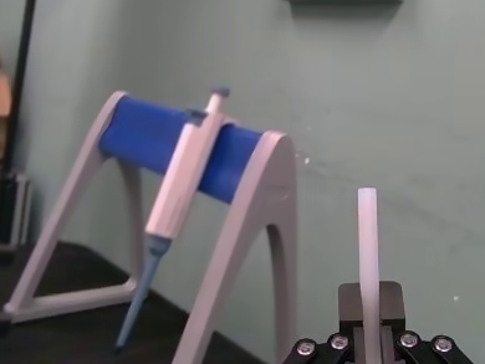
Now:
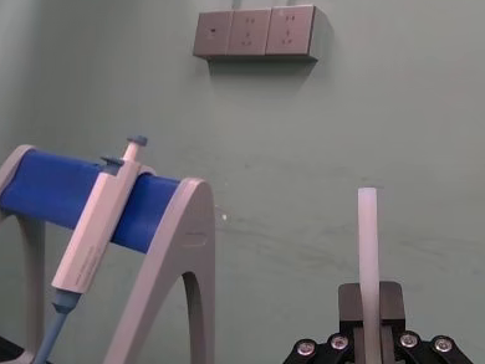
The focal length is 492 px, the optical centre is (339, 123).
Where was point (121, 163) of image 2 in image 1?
[205, 114]
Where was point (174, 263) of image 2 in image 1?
[257, 216]
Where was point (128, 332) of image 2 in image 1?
[215, 280]
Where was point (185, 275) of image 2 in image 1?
[268, 226]
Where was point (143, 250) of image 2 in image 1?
[228, 201]
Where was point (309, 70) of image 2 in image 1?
[393, 11]
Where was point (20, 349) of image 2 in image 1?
[126, 275]
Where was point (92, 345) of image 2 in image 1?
[189, 272]
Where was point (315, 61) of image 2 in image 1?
[400, 2]
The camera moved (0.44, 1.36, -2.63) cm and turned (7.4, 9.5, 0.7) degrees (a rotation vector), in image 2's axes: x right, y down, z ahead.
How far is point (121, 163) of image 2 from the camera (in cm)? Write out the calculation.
Same point in image 1: (205, 114)
Lens distortion: small
Without the rotation = (205, 114) rotated by (-7.4, -9.5, -0.7) degrees = (111, 182)
Shift in y = 182 - 163 = 19 px
Pixels from centre = 182 - 123 = 59 px
Depth = (focal length * move down - pixels from centre * move ahead) / shift = (492 * 1.36 - 59 * (-2.63)) / 19 = (669.12 - (-155.17)) / 19 = 824.29 / 19 = 43.4 cm
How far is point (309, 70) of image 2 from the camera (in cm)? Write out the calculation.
Same point in image 1: (393, 11)
Lens distortion: small
Without the rotation = (393, 11) rotated by (-7.4, -9.5, -0.7) degrees = (310, 77)
Shift in y = 77 - 70 = 7 px, too small to triangulate
Depth by eye: about 85.0 cm
